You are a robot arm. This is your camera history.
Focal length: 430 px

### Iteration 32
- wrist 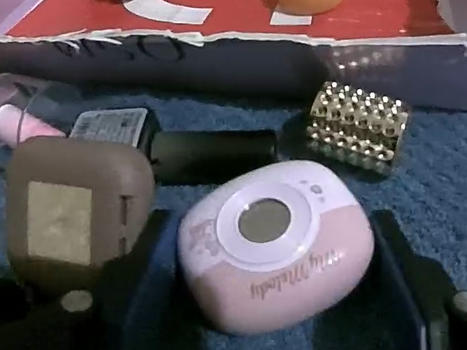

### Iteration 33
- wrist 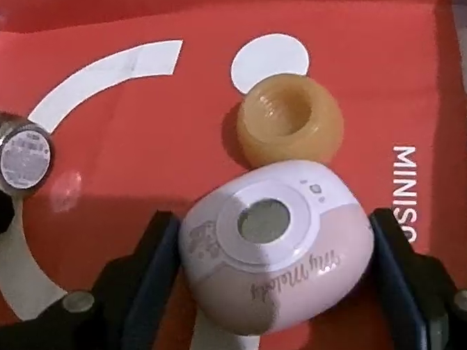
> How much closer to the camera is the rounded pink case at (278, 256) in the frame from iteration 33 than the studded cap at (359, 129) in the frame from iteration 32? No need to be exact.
3 cm.
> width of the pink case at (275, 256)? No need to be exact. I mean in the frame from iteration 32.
5 cm.
